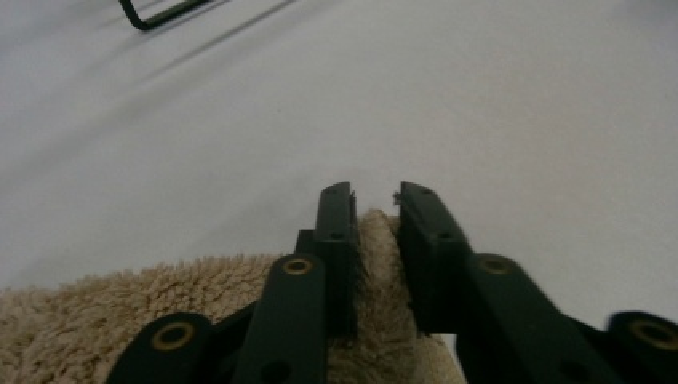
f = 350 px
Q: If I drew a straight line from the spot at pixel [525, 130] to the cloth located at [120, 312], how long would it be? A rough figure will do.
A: Around 7 inches
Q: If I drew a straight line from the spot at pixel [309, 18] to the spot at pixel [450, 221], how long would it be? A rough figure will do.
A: Around 6 inches
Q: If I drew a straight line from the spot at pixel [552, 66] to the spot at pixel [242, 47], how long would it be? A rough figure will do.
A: Around 6 inches
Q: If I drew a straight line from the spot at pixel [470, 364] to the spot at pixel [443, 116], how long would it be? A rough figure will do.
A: Around 5 inches
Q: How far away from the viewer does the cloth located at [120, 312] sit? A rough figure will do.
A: Around 3 inches
